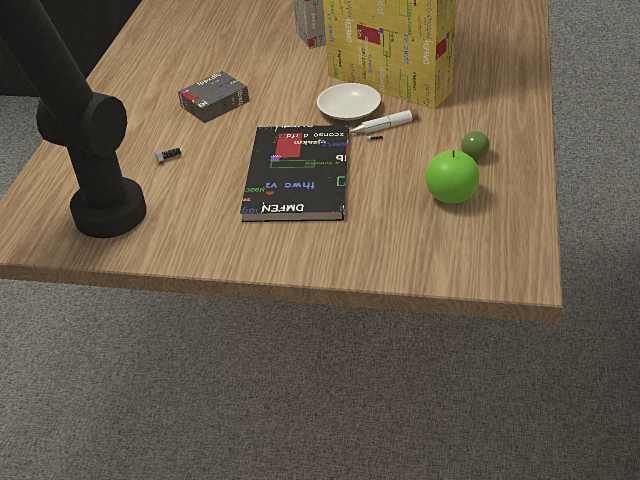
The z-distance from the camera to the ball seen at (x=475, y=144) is 1.2 metres.
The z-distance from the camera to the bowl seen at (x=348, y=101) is 1.3 metres.
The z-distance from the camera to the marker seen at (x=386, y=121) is 1.3 metres.
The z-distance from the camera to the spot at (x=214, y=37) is 1.5 metres.
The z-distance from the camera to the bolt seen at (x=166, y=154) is 1.2 metres.
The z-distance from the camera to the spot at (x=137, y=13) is 1.6 metres.
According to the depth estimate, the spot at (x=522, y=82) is 1.3 metres from the camera.
